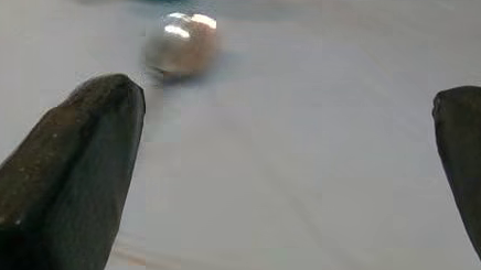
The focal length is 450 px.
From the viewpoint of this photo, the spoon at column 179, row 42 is 11 inches away.
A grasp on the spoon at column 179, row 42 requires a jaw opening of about 2 inches.
